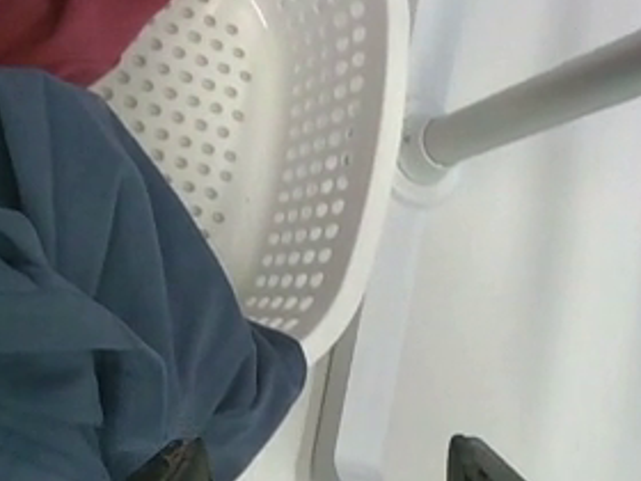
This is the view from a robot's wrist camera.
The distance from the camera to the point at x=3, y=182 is 10.7 inches.
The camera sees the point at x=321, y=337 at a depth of 14.5 inches.
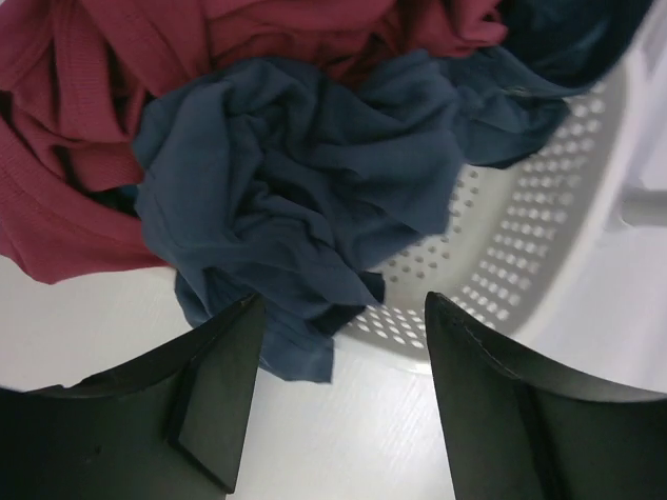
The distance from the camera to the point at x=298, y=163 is 7.9 inches.
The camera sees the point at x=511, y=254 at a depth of 10.9 inches.
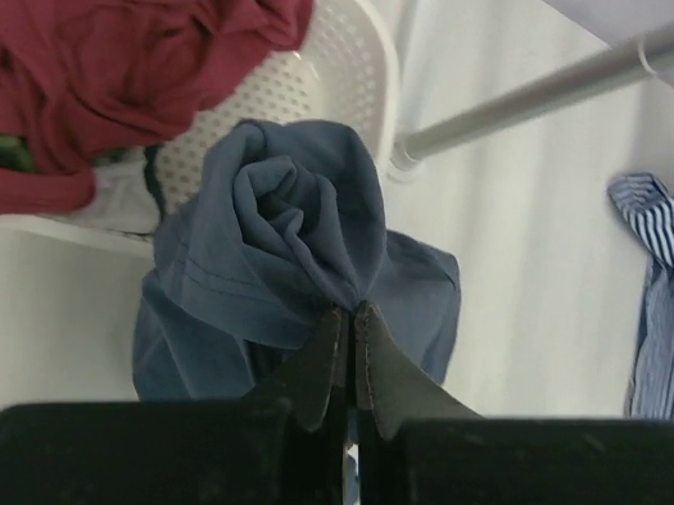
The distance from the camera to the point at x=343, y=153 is 6.7 inches.
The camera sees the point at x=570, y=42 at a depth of 24.1 inches.
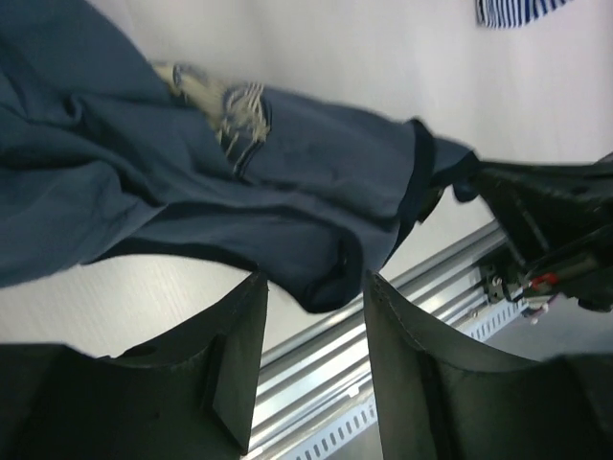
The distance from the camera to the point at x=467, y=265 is 19.1 inches.
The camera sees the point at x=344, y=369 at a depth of 16.5 inches.
